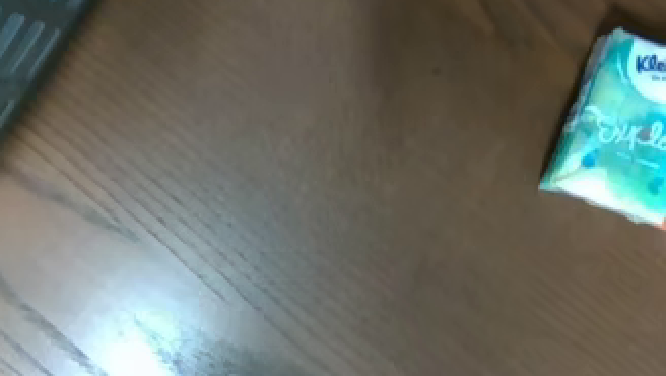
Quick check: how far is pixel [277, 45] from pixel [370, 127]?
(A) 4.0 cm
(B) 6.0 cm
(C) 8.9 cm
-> B
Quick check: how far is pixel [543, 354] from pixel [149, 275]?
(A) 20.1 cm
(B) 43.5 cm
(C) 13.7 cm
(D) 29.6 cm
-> A
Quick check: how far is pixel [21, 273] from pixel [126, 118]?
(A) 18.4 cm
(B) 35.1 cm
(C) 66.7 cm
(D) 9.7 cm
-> D
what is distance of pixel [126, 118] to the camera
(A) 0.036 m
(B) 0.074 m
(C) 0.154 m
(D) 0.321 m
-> D
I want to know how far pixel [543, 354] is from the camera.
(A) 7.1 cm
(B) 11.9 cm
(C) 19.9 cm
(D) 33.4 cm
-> D
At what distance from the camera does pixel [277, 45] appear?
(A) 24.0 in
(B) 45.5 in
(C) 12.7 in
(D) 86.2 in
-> C
